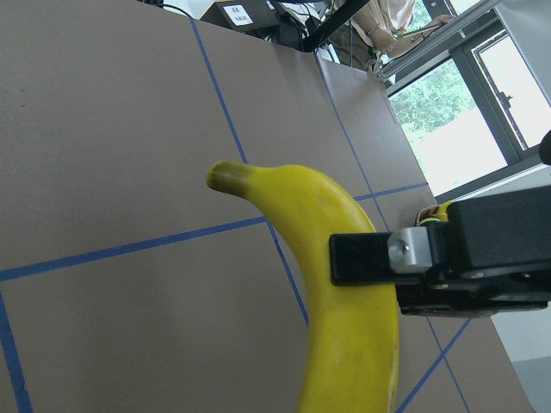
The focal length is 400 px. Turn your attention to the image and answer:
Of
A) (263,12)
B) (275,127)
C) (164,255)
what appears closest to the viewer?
(164,255)

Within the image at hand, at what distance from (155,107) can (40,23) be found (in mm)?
170

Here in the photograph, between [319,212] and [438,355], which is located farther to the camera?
[438,355]

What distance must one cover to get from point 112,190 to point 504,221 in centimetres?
44.3

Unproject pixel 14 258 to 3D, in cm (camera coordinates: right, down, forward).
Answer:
(-25.2, 4.9, 38.5)

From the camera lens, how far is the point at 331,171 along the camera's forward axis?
2.875 feet

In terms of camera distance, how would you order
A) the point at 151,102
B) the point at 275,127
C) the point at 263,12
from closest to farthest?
the point at 151,102 < the point at 275,127 < the point at 263,12

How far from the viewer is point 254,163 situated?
699 millimetres

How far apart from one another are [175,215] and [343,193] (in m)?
0.377

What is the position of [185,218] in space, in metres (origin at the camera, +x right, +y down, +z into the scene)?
(-0.123, 0.014, 0.547)

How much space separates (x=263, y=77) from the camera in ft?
2.720

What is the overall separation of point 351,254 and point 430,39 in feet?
4.078

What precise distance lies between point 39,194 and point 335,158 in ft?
2.068

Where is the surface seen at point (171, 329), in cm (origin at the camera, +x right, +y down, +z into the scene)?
(-12.2, 14.4, 47.1)

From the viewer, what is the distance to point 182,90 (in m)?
0.642

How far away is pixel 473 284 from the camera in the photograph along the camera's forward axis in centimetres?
16.9

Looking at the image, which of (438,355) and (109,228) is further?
(438,355)

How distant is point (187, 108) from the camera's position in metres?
0.632

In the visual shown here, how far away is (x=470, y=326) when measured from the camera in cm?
107.9

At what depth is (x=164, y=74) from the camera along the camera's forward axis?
626 mm

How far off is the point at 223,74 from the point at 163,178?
0.284 meters

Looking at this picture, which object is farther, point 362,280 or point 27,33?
point 27,33

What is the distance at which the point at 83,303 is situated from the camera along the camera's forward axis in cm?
41.4
